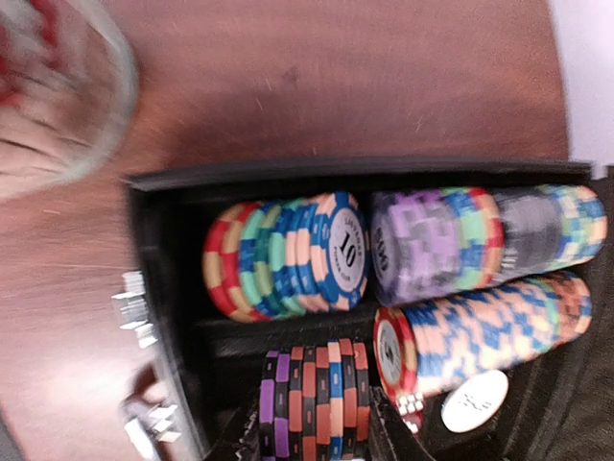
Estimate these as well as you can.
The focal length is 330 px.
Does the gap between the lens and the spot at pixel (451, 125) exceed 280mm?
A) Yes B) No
B
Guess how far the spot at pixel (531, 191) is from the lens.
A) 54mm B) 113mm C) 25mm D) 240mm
B
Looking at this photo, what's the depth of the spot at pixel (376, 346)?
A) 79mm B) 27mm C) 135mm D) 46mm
C
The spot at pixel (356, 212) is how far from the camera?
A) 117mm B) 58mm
A
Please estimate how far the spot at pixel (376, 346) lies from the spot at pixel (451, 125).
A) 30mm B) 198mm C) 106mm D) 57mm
C
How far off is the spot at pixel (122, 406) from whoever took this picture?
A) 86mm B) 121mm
B
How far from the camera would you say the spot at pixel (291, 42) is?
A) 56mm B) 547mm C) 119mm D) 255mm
C
